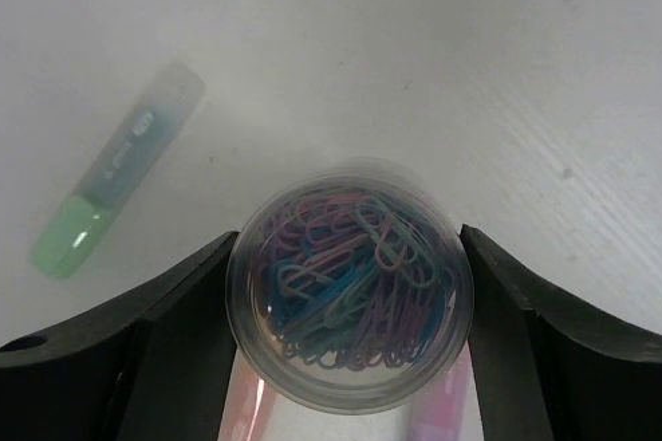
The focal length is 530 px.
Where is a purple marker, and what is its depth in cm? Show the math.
Position in the image: (437, 410)
Edge pixels: (411, 414), (460, 422)
Size in pixels = √((460 − 411)² + (422 − 414)²) = 50 px
Real size ≈ 2.4 cm
Depth = focal length × real size / size in pixels = 530 × 2.4 / 50 = 25.4 cm
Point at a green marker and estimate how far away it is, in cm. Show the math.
Position in the image: (172, 95)
Edge pixels: (44, 271), (191, 71)
Size in pixels = √((191 − 44)² + (271 − 71)²) = 248 px
Real size ≈ 12.4 cm
Depth = focal length × real size / size in pixels = 530 × 12.4 / 248 = 26.5 cm
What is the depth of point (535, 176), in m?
0.261
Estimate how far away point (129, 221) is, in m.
0.270
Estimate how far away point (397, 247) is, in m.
0.132
